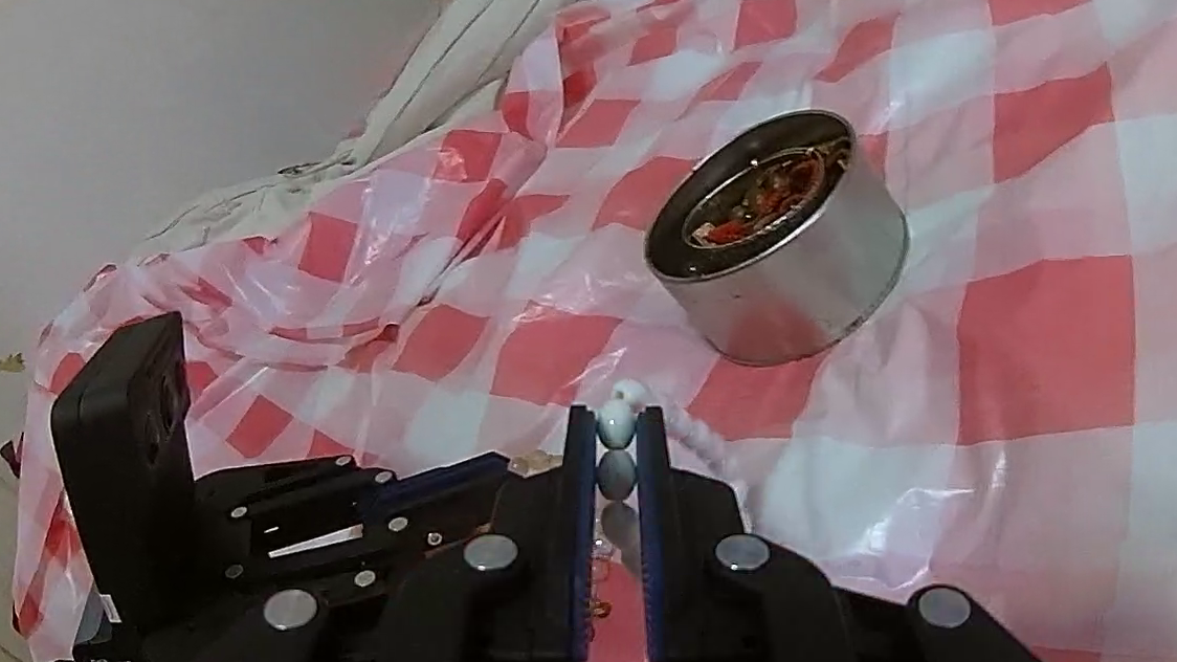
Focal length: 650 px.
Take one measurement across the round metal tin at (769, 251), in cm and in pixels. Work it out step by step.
Real size ≈ 9.0 cm
Opposite edges: (685, 311), (881, 173)
Apparent size = √((881 - 685)² + (311 - 173)²) = 240 px
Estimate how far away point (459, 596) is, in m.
0.07
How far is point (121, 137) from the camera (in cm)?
75.7
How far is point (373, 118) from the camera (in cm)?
72.7
